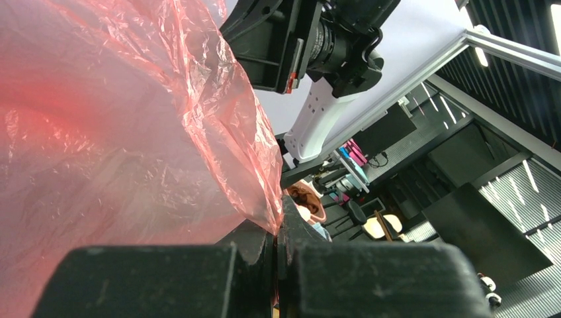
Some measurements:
The estimated depth of point (417, 140) from the camera is 4.85 metres.
Seen from the camera, point (489, 236) lies at a depth of 3.19 metres.
Point (511, 137) appears at a camera distance of 3.57 metres.
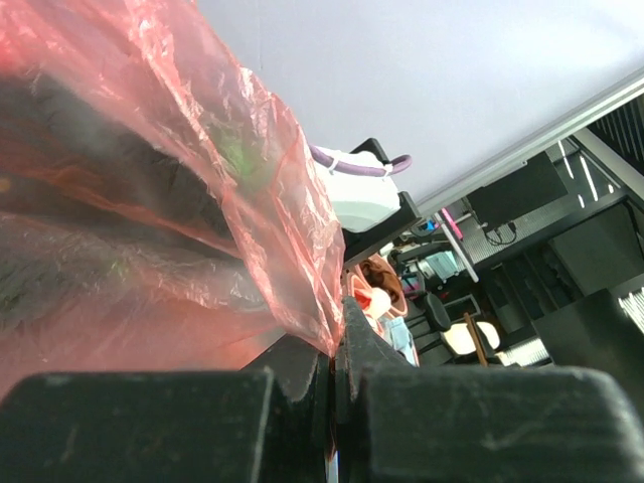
The estimated depth of point (514, 93) from the camera is 0.79 metres.
Seen from the camera, point (298, 356) lies at a depth of 0.09 metres.
Point (531, 256) appears at a camera distance of 4.73 metres.
